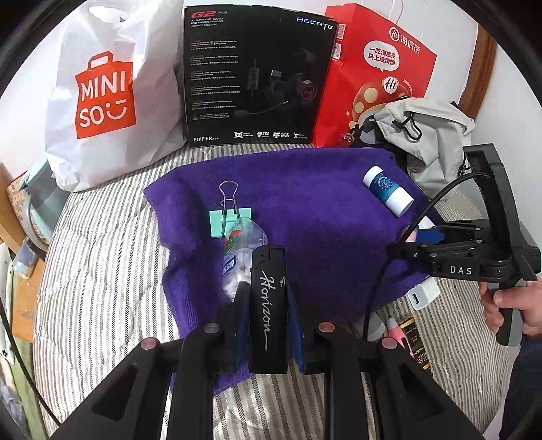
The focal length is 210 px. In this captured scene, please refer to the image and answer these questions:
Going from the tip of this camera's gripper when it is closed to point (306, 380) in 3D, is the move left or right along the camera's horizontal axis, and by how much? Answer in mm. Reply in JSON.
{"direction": "right", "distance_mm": 32}

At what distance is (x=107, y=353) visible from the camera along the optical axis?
12.4 centimetres

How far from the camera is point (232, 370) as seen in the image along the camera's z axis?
0.066 meters

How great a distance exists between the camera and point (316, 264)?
198mm

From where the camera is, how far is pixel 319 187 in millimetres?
267

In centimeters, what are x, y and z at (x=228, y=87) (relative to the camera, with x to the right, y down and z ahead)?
(-5.5, -20.7, 23.6)

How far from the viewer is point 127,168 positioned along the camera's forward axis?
23.5cm

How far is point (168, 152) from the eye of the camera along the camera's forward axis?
275 millimetres

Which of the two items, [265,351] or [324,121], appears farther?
[324,121]

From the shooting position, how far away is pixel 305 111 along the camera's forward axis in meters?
0.290

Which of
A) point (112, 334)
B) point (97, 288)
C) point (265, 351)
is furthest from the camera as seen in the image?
point (97, 288)

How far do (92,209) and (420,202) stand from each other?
0.479 metres

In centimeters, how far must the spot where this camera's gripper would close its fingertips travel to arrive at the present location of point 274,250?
2.5

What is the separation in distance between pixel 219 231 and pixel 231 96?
0.202 meters

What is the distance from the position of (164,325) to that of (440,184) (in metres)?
0.453

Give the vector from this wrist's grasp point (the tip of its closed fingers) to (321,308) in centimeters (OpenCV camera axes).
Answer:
(4.8, 3.1, 4.2)

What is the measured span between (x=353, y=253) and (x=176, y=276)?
0.175 m

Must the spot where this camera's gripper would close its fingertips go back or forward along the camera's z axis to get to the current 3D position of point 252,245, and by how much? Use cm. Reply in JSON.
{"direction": "forward", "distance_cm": 3.5}

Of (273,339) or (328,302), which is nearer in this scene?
(273,339)

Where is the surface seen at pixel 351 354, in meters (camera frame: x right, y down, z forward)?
(0.030, 0.042, 0.061)

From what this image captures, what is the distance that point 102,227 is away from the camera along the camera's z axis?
0.201m

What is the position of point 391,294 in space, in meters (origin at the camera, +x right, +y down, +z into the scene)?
(0.129, 0.062, 0.182)

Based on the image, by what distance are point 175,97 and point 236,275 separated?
25.3 centimetres

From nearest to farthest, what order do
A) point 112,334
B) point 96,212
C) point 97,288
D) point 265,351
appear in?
point 265,351
point 112,334
point 97,288
point 96,212

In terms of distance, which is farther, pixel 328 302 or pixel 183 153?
pixel 183 153

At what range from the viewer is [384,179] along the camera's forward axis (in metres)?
0.248

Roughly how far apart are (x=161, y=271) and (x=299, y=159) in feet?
0.707
